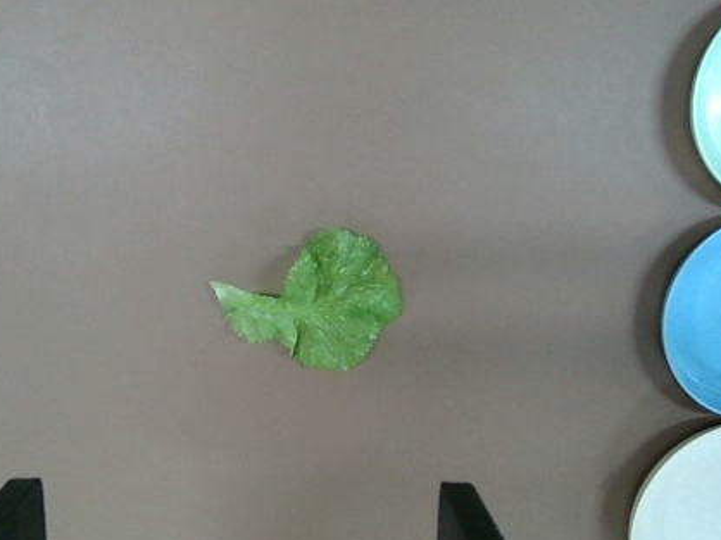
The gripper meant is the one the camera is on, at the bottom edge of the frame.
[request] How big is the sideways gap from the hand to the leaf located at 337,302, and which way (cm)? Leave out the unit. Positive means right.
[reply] 5.8
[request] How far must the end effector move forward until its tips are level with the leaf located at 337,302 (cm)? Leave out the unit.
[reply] 43.8
